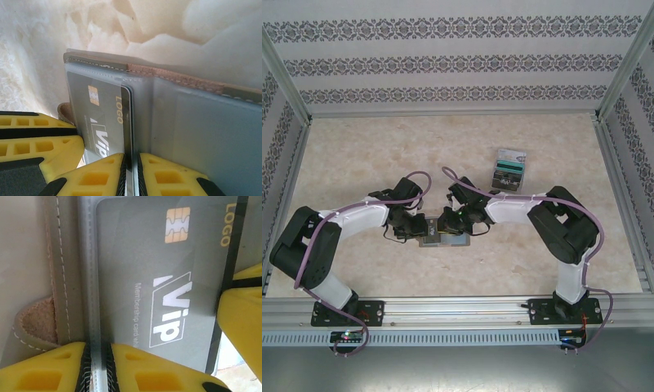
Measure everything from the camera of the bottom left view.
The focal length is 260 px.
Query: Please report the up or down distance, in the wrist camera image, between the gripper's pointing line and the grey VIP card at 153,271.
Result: 1.2 inches up
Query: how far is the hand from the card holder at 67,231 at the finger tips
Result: 1.9 inches
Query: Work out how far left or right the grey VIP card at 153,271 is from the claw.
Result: 0.7 inches right
